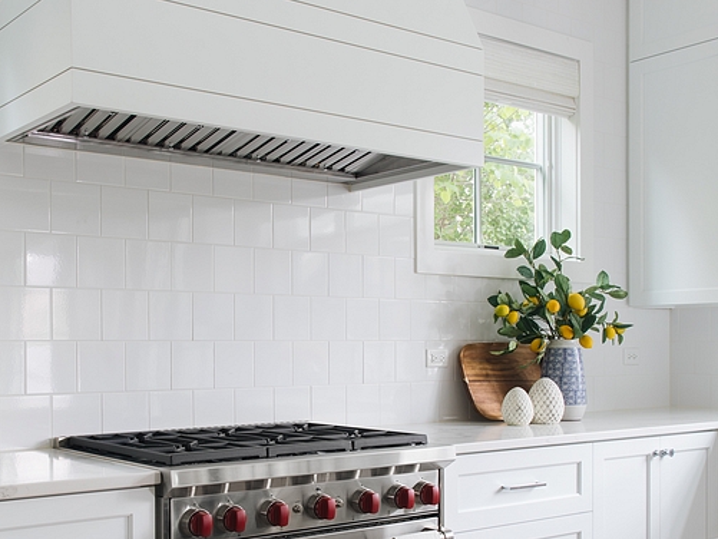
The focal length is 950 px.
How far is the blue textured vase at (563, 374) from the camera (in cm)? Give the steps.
Endpoints: (559, 339), (569, 421)
True span ≈ 31.0 cm
Apparent span = √((569 - 559)² + (421 - 339)²) = 83 px
Depth = focal length × true span / apparent span = 950 × 31.0 / 83 = 354.8 cm
